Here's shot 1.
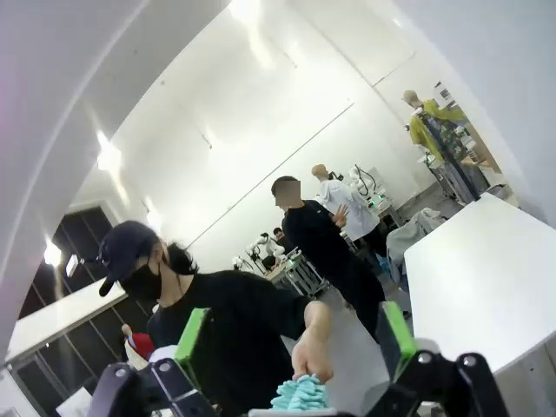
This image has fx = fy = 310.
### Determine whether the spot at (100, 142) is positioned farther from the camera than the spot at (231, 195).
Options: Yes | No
No

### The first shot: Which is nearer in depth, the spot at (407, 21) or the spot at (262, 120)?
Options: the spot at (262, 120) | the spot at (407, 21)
the spot at (407, 21)

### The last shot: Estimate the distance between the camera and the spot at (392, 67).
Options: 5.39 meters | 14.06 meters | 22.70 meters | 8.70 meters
5.39 meters

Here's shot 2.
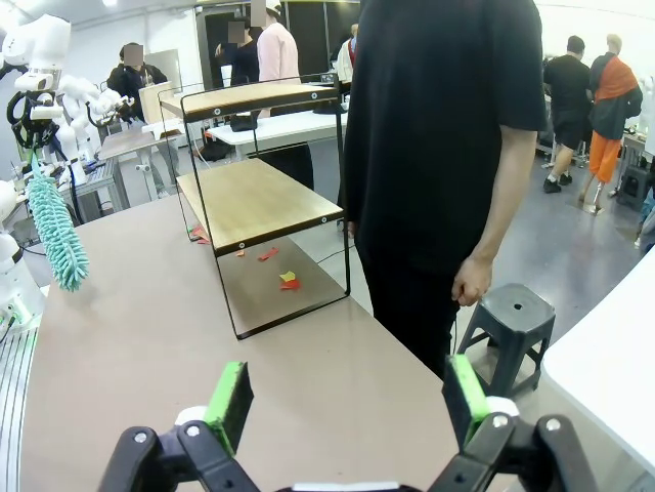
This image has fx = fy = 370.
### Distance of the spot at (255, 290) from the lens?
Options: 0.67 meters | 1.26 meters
0.67 meters

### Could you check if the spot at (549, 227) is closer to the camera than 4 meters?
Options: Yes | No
Yes

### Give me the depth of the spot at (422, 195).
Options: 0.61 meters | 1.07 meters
0.61 meters

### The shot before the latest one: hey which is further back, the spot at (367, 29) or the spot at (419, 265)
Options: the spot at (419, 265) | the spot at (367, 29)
the spot at (367, 29)

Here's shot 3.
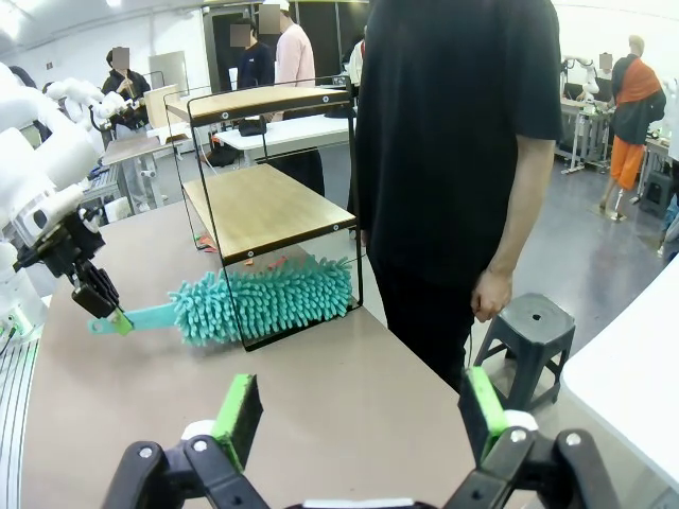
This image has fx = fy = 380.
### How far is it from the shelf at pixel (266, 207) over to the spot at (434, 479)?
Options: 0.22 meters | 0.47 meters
0.47 meters

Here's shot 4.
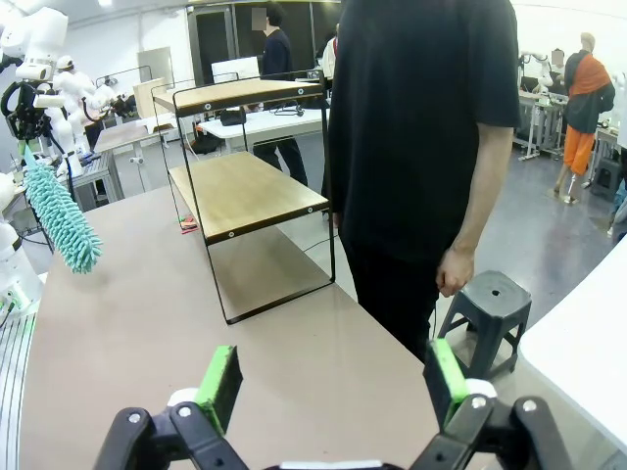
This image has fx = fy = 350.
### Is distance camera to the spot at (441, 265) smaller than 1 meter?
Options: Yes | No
Yes

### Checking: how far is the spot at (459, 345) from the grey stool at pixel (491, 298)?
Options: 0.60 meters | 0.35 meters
0.35 meters

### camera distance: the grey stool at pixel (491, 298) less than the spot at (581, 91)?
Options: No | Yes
Yes

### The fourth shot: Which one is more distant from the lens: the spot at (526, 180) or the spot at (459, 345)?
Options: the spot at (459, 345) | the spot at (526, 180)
the spot at (526, 180)

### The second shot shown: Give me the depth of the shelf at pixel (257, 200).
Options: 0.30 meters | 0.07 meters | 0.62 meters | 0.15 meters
0.62 meters

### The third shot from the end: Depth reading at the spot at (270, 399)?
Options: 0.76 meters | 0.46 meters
0.46 meters

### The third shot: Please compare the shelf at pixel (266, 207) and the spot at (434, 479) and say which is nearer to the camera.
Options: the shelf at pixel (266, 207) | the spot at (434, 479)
the spot at (434, 479)

